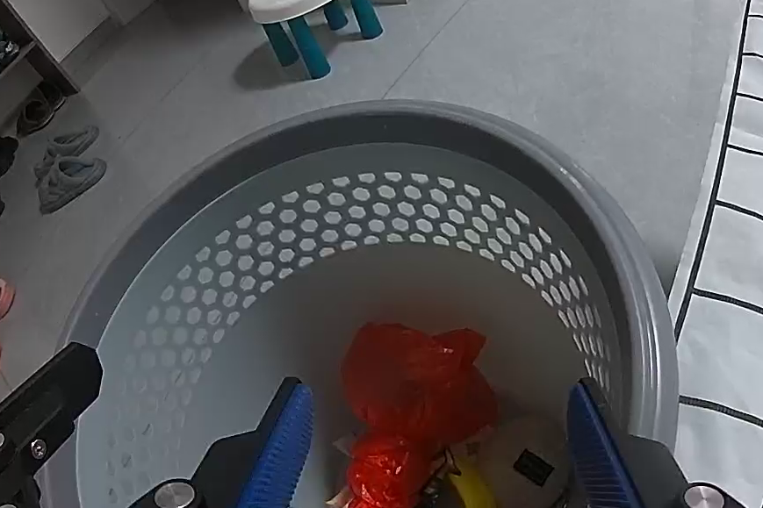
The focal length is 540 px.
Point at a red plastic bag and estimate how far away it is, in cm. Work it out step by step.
Location: (409, 383)
Edges: (342, 382), (494, 393)
Apparent span = √((494 - 342)² + (393 - 382)²) = 152 px
Physical span ≈ 10.2 cm
Distance from the camera = focal length · physical span / apparent span = 540 · 10.2 / 152 = 36.2 cm
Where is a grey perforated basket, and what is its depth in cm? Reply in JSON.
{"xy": [434, 218], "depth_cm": 28.3}
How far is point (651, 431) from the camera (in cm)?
13.4
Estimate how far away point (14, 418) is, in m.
0.10
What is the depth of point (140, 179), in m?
1.13
